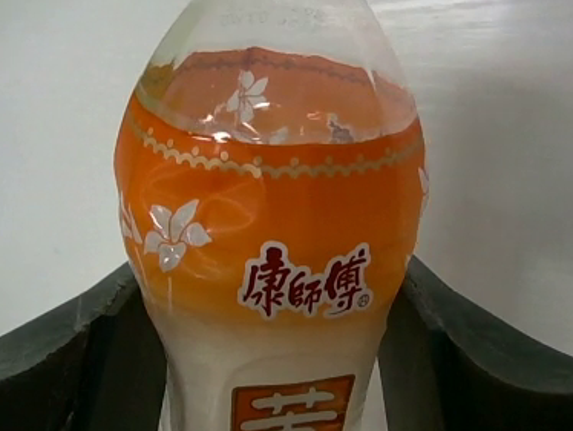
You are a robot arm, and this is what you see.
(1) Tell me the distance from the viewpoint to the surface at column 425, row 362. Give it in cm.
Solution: 7.6 centimeters
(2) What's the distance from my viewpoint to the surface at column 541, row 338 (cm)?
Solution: 20.3 centimeters
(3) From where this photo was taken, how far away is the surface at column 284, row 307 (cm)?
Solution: 9.9 centimeters
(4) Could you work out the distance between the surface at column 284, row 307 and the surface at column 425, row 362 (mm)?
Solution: 29 millimeters
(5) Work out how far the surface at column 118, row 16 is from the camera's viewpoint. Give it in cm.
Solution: 26.9 centimeters
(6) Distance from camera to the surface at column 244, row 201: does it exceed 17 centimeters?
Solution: No
